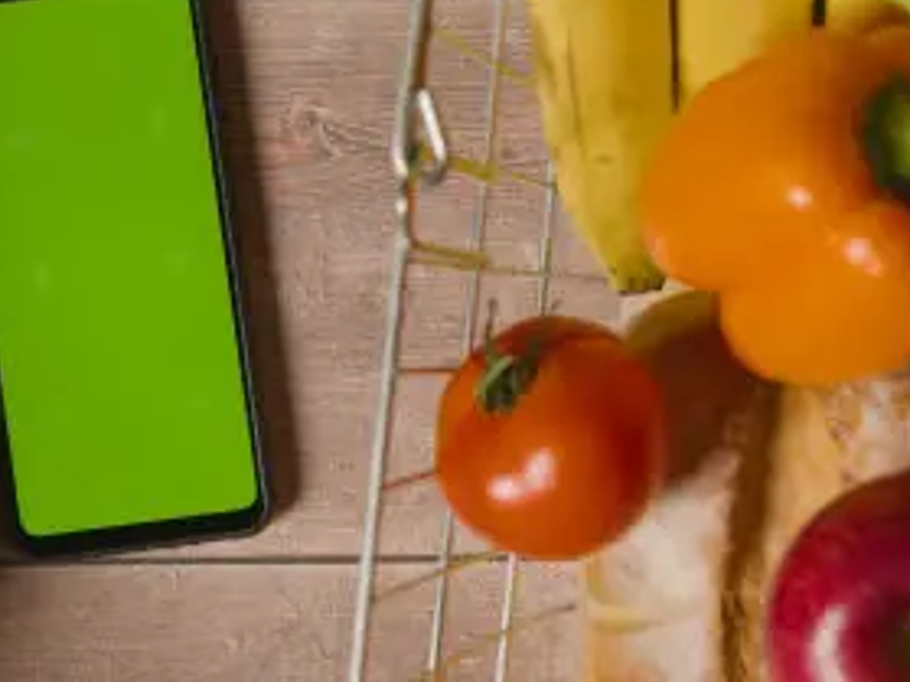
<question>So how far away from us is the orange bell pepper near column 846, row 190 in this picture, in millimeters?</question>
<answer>608 mm</answer>
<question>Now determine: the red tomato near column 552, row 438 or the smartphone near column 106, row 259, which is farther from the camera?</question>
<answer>the smartphone</answer>
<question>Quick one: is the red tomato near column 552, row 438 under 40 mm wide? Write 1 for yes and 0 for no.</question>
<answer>0</answer>
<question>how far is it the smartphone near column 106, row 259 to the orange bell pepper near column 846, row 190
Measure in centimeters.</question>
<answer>30.7 cm</answer>
